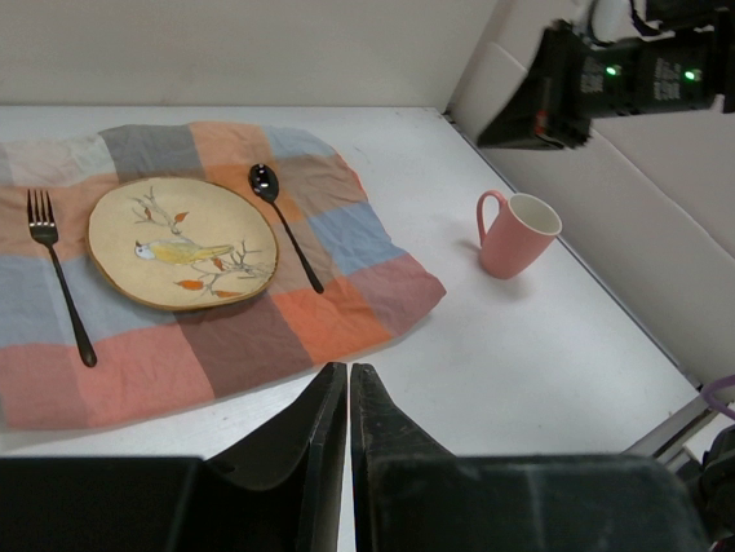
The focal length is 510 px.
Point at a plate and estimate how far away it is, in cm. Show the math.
Location: (180, 244)
Endpoints: (88, 243), (277, 243)
Span in pixels = 277 - 88 = 189 px
Physical span ~ 19.5 cm
Distance = focal length * physical span / span in pixels = 510 * 19.5 / 189 = 52.6 cm
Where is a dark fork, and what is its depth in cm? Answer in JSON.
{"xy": [40, 210], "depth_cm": 50.6}
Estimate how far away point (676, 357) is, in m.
0.80
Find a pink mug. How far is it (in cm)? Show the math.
Location: (525, 226)
Endpoints: (519, 194), (519, 273)
Span in pixels = 273 - 194 = 79 px
Physical span ~ 10.8 cm
Distance = focal length * physical span / span in pixels = 510 * 10.8 / 79 = 69.7 cm
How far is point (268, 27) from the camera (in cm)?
69.9
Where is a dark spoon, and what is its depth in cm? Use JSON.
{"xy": [264, 181], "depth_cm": 64.8}
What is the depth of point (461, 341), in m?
0.62
